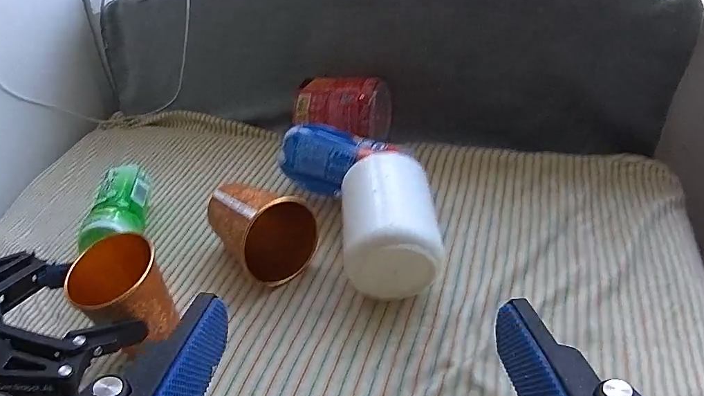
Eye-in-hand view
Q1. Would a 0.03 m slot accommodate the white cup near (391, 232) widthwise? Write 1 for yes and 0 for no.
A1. 0

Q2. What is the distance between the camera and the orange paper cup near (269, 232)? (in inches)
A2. About 13.8 in.

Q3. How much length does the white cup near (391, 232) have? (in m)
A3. About 0.113 m.

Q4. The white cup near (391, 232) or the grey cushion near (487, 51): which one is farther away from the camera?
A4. The grey cushion.

